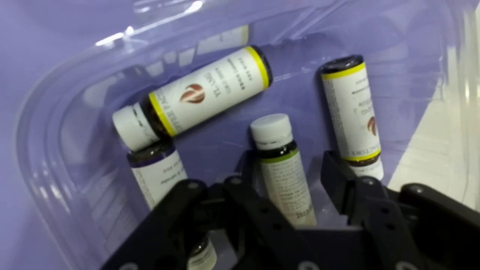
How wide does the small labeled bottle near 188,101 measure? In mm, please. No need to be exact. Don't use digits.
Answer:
Twenty-four millimetres.
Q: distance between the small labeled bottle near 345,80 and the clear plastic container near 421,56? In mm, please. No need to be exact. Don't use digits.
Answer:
Seventy-eight millimetres.
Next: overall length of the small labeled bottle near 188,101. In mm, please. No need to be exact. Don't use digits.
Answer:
Eighty millimetres.
